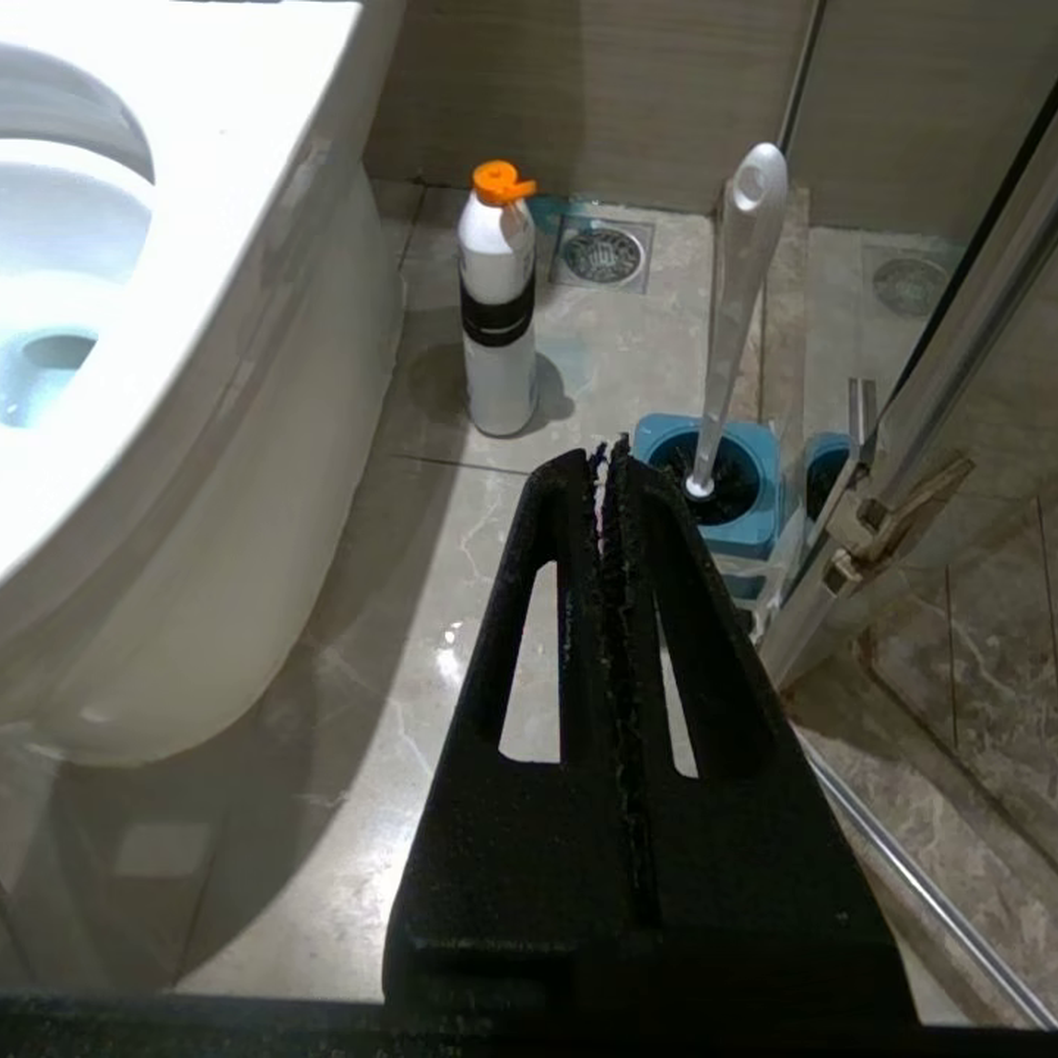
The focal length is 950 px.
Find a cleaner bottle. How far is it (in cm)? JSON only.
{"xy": [494, 222], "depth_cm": 68.1}
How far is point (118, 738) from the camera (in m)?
0.683
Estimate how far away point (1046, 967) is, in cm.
61.2
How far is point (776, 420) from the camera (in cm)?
81.2
